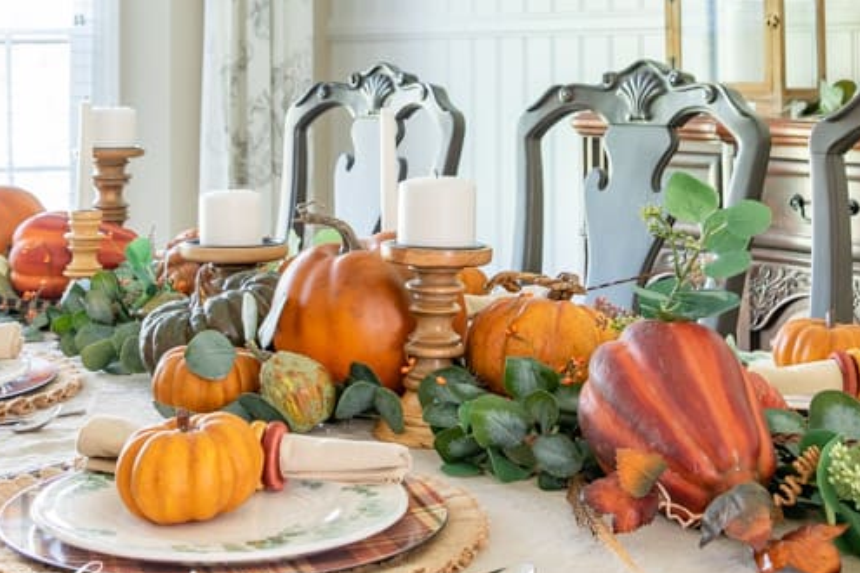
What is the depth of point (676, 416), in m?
0.859
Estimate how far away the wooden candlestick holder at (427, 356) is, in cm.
115.5
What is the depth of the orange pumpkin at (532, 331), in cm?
113.7
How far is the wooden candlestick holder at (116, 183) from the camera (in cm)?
182.7
